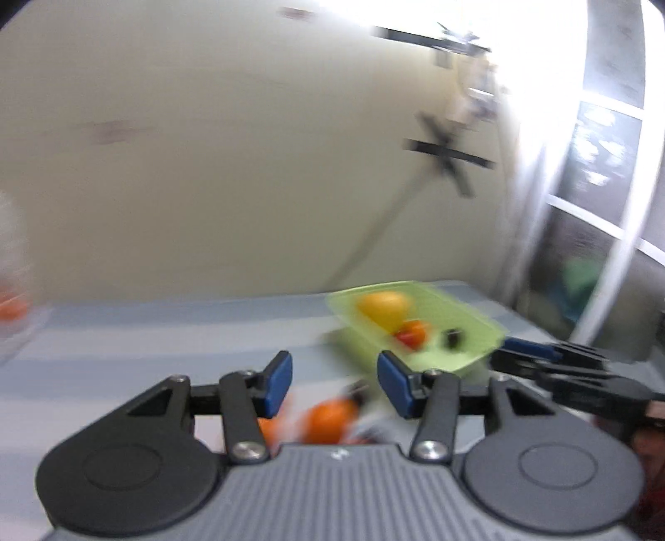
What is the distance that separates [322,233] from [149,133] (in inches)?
11.06

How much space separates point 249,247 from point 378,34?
0.361 meters

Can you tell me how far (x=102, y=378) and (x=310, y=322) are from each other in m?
0.261

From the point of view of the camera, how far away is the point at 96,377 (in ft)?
0.717

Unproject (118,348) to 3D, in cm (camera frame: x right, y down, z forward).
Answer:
(-23.5, 6.7, 26.3)

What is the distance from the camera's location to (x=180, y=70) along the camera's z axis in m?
0.254

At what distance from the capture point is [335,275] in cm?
50.2

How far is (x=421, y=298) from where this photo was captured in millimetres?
450

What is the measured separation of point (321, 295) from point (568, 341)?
586 millimetres

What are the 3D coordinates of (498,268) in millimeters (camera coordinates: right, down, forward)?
(388, -42, 686)

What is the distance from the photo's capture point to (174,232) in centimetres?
34.6

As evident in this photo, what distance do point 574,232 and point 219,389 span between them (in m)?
0.741

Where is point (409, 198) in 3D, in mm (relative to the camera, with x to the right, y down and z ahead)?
(118, -147, 500)

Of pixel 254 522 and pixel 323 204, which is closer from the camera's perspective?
pixel 254 522

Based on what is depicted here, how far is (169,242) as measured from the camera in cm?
34.8

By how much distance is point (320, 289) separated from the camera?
49.9cm

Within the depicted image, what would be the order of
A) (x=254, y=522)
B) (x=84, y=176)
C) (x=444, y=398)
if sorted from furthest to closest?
1. (x=84, y=176)
2. (x=444, y=398)
3. (x=254, y=522)

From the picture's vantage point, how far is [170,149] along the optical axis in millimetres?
297

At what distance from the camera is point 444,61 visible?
393 millimetres

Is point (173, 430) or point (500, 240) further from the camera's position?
point (500, 240)

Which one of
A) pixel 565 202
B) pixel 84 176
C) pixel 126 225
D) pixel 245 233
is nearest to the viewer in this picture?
pixel 84 176

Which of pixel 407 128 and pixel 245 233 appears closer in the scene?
pixel 245 233

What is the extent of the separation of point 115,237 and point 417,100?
1.556 feet
